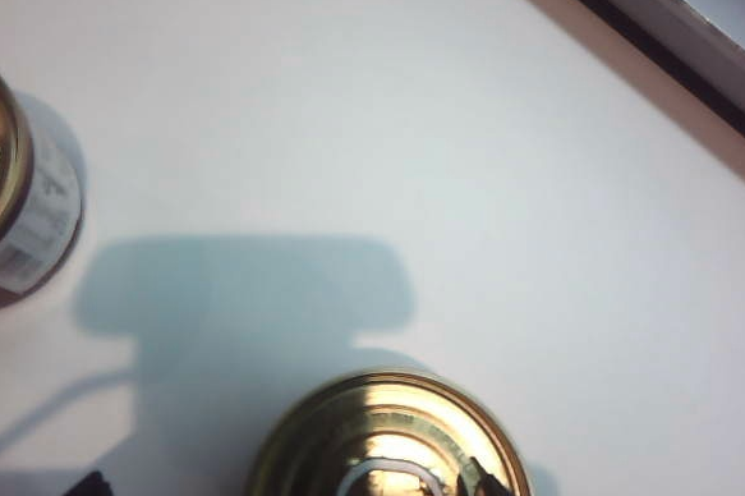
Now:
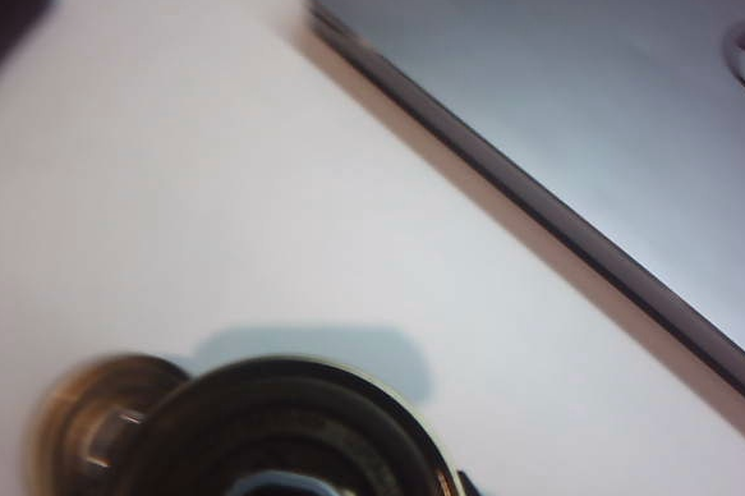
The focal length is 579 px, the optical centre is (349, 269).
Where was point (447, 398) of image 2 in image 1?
[376, 140]
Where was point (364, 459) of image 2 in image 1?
moved
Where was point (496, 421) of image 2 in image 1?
[436, 164]
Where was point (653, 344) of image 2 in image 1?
[624, 68]
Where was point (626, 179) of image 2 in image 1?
out of view
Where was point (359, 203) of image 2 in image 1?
out of view
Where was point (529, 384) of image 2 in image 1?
[476, 119]
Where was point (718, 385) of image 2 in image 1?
[699, 112]
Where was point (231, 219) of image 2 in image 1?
out of view
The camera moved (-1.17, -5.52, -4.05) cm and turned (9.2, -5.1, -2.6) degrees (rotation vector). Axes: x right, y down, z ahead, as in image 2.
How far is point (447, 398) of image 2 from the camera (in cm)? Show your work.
In image 1: (376, 140)
Lens distortion: small
Corrected for the turn = (376, 140) rotated by (-9.2, 5.1, 2.6) degrees = (431, 237)
Shift in y = 237 - 398 = -161 px
Pixels from centre = 237 - 269 = -32 px
Depth = (focal length · move down - pixels from centre · move ahead) / shift = (579 · (-5.52) - (-32) · (-4.05)) / (-161) = (-3196.08 - 129.6) / (-161) = -3325.68 / (-161) = 20.7 cm
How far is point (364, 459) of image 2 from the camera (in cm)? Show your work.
In image 1: it moved, so can't triangulate
Depth by eye ≈ 8.6 cm
